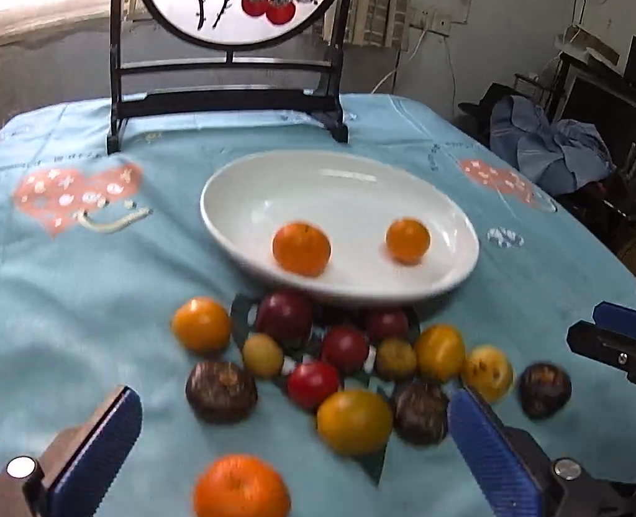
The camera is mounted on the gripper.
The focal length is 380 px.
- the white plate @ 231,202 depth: 358 mm
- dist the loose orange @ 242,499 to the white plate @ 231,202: 274 mm
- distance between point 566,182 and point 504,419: 1006 mm
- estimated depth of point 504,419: 229 mm
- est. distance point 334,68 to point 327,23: 489 mm
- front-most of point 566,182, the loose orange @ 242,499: the loose orange @ 242,499
